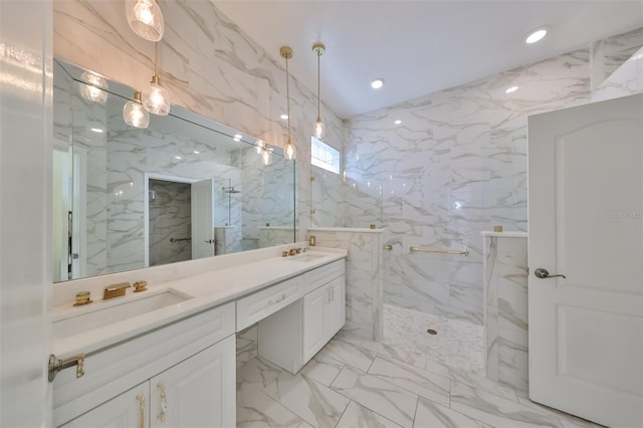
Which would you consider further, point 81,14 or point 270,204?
point 270,204

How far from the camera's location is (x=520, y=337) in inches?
62.4

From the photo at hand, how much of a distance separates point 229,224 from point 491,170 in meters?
3.01

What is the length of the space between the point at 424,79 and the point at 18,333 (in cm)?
339

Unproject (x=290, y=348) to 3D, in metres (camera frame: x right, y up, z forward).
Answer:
(-0.25, -1.11, 1.75)

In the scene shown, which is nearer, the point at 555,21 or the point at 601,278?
the point at 601,278

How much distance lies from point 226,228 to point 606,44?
3.90 metres

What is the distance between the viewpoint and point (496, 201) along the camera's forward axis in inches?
99.5

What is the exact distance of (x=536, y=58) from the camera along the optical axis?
226cm

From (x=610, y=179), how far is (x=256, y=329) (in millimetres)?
2797

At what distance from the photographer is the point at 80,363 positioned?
0.60 meters

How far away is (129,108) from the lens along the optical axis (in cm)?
116

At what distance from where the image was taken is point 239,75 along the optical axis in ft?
6.12

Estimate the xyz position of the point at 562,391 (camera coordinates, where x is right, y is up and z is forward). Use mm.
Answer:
(1605, -1183, 1403)

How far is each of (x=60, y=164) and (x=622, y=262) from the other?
122 inches

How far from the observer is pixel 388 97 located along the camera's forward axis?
297cm

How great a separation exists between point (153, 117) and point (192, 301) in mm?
1192

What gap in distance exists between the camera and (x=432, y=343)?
7.29 feet

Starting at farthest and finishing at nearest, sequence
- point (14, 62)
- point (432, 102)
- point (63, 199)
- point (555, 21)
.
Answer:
point (432, 102) → point (555, 21) → point (63, 199) → point (14, 62)

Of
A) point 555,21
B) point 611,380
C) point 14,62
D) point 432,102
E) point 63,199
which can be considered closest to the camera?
point 14,62

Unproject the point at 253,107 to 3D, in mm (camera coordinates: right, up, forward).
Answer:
(-641, 1011, 1987)

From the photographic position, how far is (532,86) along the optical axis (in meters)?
2.34

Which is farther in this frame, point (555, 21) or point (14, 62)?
point (555, 21)
